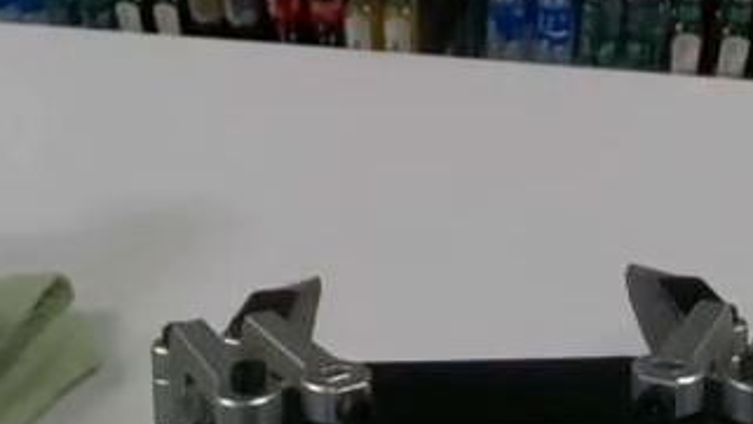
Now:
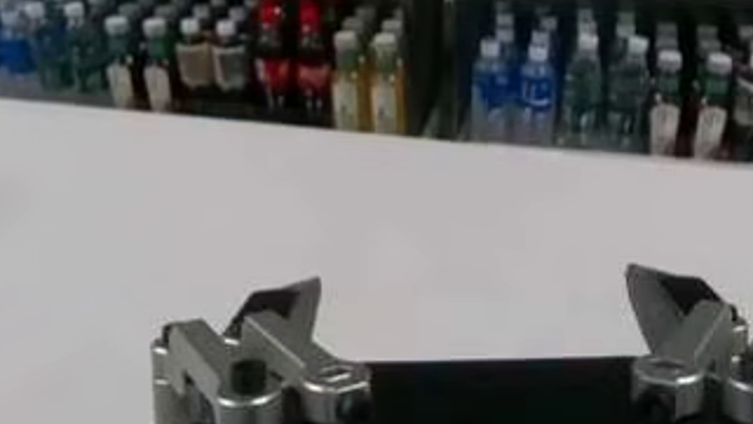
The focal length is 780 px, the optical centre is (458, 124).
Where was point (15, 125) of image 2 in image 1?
[15, 47]
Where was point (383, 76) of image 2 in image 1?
[396, 9]
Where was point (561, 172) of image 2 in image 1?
[584, 86]
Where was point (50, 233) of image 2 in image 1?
[52, 151]
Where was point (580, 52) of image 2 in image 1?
out of view
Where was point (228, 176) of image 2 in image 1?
[236, 94]
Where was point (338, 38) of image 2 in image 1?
out of view
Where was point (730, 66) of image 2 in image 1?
out of view
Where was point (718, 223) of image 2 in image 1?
[750, 136]
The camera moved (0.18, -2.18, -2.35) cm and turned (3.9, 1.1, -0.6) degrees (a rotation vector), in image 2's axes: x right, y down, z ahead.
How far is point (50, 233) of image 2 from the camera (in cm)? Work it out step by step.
Match in image 1: (52, 151)
Lens distortion: small
Corrected for the turn = (52, 151) rotated by (-3.9, -1.1, 0.6) degrees = (30, 201)
Parallax in y = 201 - 233 = -32 px
Pixels from centre = 201 - 124 = 77 px
Depth = (focal length × move down - pixels from centre × move ahead) / parallax = (780 × (-2.18) - 77 × (-2.35)) / (-32) = (-1700.4 - (-180.95)) / (-32) = -1519.45 / (-32) = 47.5 cm
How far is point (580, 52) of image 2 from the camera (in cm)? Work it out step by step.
Match in image 1: out of view, so can't triangulate
Estimated depth ≈ 129.2 cm
